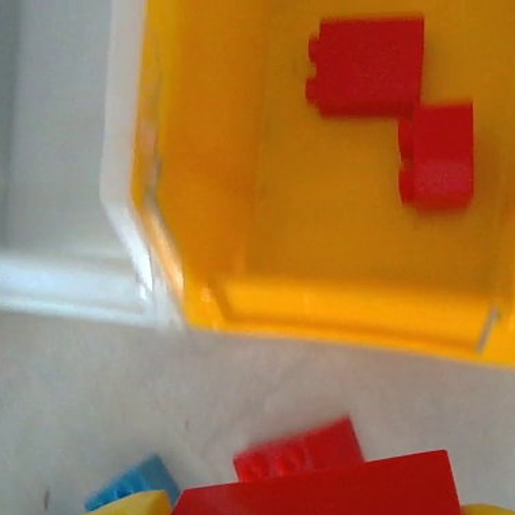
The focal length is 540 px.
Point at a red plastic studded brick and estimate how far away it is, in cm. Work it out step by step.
Location: (366, 60)
Opposite edges: (314, 66), (421, 66)
Size in the image = 421 - 314 = 107 px
True size ≈ 3.9 cm
Depth = focal length × true size / size in the image = 540 × 3.9 / 107 = 19.7 cm
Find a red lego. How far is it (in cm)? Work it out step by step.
Location: (330, 445)
Opposite edges: (237, 476), (357, 439)
Size in the image = √((357 - 237)² + (476 - 439)²) = 126 px
True size ≈ 5.0 cm
Depth = focal length × true size / size in the image = 540 × 5.0 / 126 = 21.4 cm
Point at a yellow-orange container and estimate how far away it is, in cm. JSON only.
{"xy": [279, 224], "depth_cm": 22.0}
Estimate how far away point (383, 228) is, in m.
0.212
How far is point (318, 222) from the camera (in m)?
0.217
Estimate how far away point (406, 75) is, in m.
0.194
